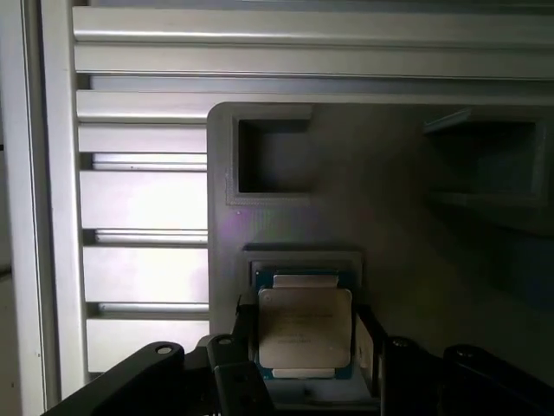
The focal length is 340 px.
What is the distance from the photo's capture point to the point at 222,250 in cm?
17.2

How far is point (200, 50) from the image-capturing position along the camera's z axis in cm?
16.9

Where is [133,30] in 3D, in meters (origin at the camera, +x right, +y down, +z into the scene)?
(-0.071, -0.090, 0.168)

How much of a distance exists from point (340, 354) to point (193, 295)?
0.081 metres

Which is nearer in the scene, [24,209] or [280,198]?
[280,198]

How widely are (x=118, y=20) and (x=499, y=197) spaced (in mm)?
192

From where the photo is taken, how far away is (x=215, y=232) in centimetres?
17.2

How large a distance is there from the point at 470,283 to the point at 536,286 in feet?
0.116

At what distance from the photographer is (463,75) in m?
0.172

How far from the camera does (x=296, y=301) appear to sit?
154 mm

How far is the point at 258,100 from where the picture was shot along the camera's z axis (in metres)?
0.172

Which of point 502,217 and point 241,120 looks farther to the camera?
point 502,217

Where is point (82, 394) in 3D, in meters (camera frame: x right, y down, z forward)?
(-0.046, 0.043, 0.081)

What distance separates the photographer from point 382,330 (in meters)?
0.128

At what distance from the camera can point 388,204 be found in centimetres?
17.1

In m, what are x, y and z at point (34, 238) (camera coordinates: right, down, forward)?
(-0.127, 0.014, 0.176)

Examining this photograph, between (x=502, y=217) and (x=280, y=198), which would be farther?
(x=502, y=217)

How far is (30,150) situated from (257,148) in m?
0.116

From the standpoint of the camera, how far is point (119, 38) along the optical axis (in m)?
0.169

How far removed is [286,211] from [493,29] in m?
0.138

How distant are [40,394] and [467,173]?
25.4 cm
